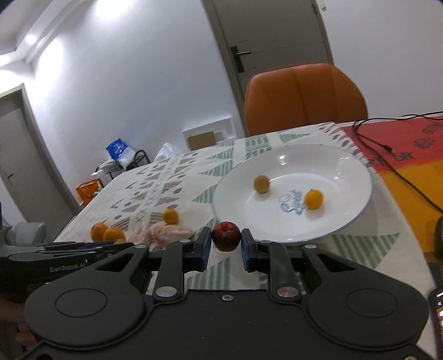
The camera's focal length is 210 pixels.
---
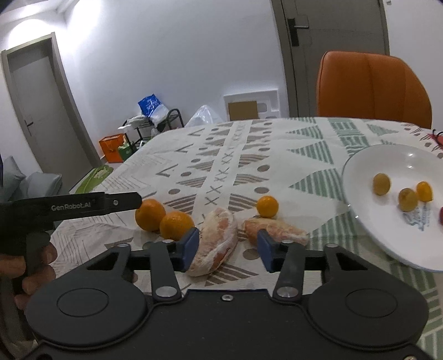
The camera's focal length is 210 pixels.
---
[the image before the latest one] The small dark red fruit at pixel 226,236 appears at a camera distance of 5.0 inches.
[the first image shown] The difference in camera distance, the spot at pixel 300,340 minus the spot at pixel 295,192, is -9.5 inches.
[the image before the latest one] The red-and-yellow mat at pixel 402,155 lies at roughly 10.7 inches from the camera.
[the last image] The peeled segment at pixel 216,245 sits 7.6 inches from the camera.
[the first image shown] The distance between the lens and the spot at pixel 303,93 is 27.4 inches.
